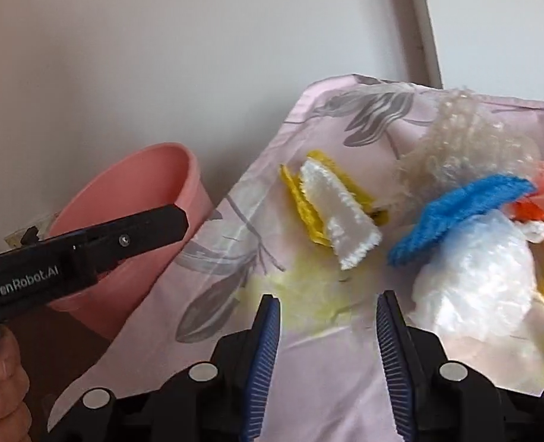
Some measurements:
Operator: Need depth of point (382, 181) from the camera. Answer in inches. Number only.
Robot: 10.8
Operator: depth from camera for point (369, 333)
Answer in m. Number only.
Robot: 0.191
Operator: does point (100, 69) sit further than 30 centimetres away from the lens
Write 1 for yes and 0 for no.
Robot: 1
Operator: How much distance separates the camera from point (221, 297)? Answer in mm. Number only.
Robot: 253
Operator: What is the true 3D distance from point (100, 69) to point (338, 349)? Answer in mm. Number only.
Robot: 760
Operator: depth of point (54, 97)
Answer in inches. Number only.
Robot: 28.8
